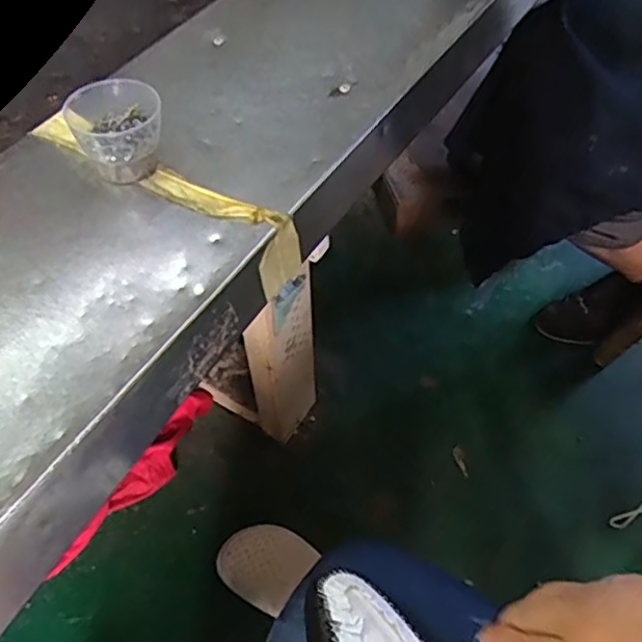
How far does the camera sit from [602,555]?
3.225 ft

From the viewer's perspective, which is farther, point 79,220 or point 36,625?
point 36,625

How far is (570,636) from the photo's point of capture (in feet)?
1.097

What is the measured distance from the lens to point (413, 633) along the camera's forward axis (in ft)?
1.404

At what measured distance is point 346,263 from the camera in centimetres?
126.4

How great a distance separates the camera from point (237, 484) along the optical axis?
103.5 cm

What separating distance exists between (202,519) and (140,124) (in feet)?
2.346

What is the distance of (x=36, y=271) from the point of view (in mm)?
415

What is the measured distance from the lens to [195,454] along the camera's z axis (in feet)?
3.533

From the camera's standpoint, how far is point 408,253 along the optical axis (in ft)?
4.292

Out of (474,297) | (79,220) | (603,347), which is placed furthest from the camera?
(474,297)

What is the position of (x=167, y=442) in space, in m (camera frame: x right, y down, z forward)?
(-0.250, 0.197, 1.052)

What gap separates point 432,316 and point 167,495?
58.6 centimetres

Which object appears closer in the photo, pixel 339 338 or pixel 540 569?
pixel 540 569

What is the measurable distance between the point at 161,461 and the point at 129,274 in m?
0.703

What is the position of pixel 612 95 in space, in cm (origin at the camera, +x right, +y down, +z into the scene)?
(34.5, -26.8, 76.4)

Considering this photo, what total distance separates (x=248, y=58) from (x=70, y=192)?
0.672 feet

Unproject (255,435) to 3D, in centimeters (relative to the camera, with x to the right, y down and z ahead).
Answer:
(-11.0, 19.1, 107.4)

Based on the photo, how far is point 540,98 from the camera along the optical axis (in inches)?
31.41

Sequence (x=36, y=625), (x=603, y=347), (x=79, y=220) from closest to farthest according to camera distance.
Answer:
(x=79, y=220) < (x=36, y=625) < (x=603, y=347)

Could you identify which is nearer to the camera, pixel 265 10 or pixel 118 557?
pixel 265 10

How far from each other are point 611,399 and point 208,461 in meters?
0.709

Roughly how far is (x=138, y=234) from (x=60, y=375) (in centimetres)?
11.2
